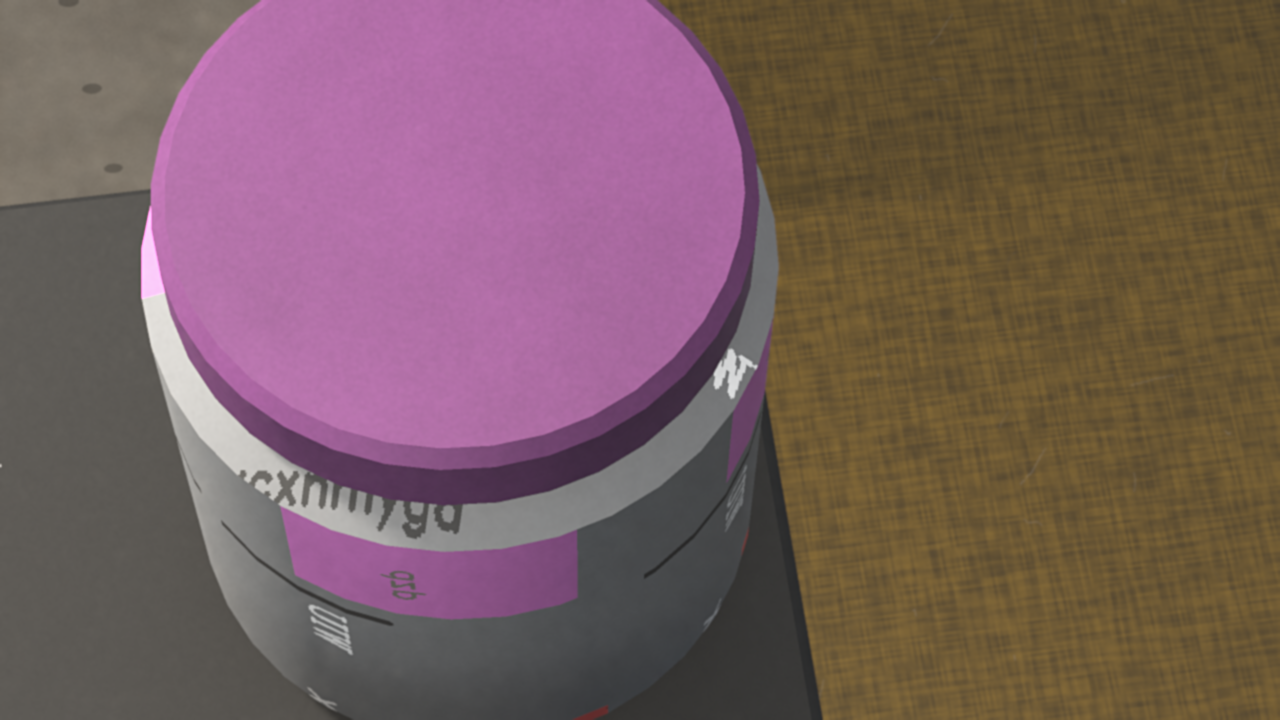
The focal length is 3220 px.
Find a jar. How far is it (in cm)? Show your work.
Position in the image: (464, 345)
Edges: (155, 360), (767, 360)
Size in pixels = 767 - 155 = 612 px
Actual size ≈ 8.0 cm
Distance from the camera = focal length * actual size / size in pixels = 3220 * 8.0 / 612 = 42.1 cm
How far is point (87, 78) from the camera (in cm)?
110.8
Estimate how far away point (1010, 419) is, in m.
1.236
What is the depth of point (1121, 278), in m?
1.264
